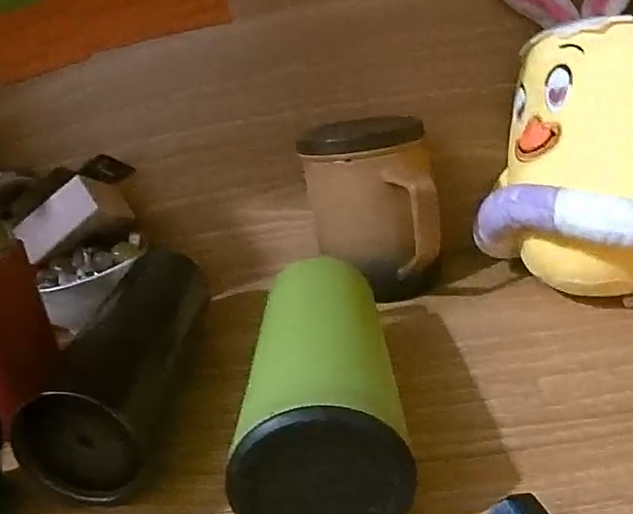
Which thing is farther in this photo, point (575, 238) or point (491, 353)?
point (491, 353)

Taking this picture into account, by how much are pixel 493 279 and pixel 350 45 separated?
204mm

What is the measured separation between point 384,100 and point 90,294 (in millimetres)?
265

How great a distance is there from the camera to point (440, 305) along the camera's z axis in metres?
0.40

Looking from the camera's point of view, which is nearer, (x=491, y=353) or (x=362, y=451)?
(x=362, y=451)

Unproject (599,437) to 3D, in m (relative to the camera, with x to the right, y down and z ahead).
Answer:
(0.130, 0.076, 0.240)

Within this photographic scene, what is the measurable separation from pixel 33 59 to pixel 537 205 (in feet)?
1.35

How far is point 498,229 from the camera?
14.03 inches

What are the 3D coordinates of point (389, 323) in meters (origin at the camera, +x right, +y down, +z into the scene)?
(0.048, 0.042, 0.384)

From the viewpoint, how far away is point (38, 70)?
459mm

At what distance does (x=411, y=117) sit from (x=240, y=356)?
0.20m

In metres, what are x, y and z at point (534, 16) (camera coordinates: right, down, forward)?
(0.165, -0.181, 0.400)

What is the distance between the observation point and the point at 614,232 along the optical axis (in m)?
0.28

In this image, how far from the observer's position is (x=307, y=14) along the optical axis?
0.44 meters

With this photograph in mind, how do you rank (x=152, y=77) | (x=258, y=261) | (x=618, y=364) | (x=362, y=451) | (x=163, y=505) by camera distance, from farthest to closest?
(x=258, y=261), (x=152, y=77), (x=618, y=364), (x=163, y=505), (x=362, y=451)

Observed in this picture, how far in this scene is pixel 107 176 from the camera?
17.92 inches

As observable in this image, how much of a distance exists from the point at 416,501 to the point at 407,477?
4.3cm

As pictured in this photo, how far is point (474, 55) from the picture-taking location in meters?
0.44

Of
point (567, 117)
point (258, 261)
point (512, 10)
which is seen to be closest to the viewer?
point (567, 117)

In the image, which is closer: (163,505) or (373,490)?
(373,490)

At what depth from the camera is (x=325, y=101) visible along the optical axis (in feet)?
1.50

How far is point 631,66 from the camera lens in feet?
0.98

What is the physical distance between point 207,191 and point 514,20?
11.20 inches
